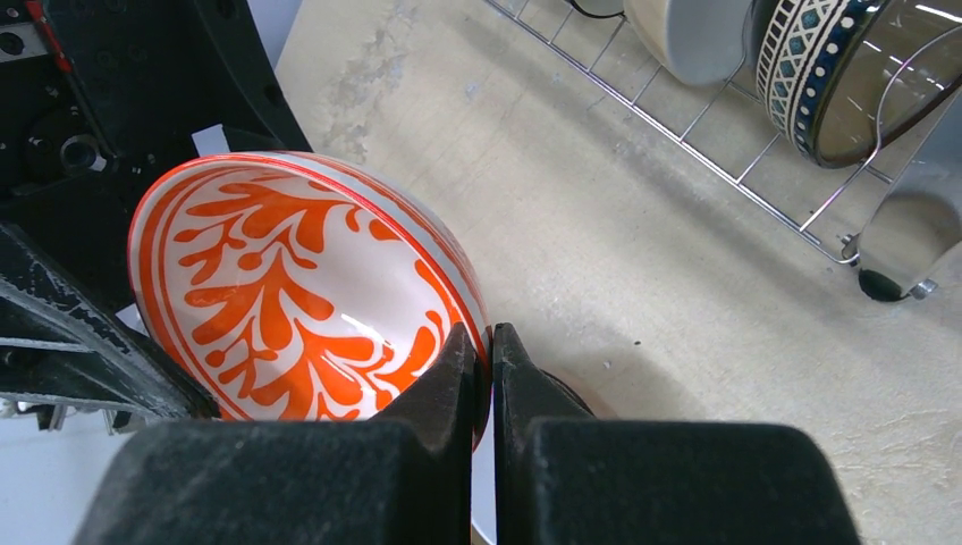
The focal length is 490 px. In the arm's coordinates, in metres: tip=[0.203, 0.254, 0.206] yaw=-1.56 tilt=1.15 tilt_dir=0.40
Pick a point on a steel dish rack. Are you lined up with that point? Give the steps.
Steel dish rack: pixel (840, 252)
Where the gripper would land, going straight down: (695, 332)
Error right in the image ≈ 0.075 m
Error up in the image ≈ 0.040 m
Image right, in the arm's axes = (cos(yaw), sin(yaw)) = (cos(-1.56), sin(-1.56)) = (0.011, -1.000)
Image up, in the arm's axes = (-sin(yaw), cos(yaw)) = (1.000, 0.011)
Move = error right × image right + error up × image up = 0.075 × (0.011, -1.000) + 0.040 × (1.000, 0.011) = (0.041, -0.075) m
Goal = tip + move = (0.203, 0.254) + (0.041, -0.075) = (0.244, 0.179) m
Distance to move = √(0.041² + (-0.075)²) = 0.085 m
Lined up (within 0.02 m)? 0.085 ≥ 0.02, so no
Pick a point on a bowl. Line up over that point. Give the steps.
Bowl: pixel (305, 278)
Where the gripper would land, going straight down: (695, 332)
Error right in the image ≈ -0.059 m
Error up in the image ≈ 0.018 m
Image right, in the arm's axes = (cos(yaw), sin(yaw)) = (cos(-1.56), sin(-1.56)) = (0.011, -1.000)
Image up, in the arm's axes = (-sin(yaw), cos(yaw)) = (1.000, 0.011)
Move = error right × image right + error up × image up = -0.059 × (0.011, -1.000) + 0.018 × (1.000, 0.011) = (0.017, 0.059) m
Goal = tip + move = (0.203, 0.254) + (0.017, 0.059) = (0.220, 0.313) m
Distance to move = √(0.017² + 0.059²) = 0.061 m
Already lined up (within 0.02 m)? 0.061 ≥ 0.02, so no
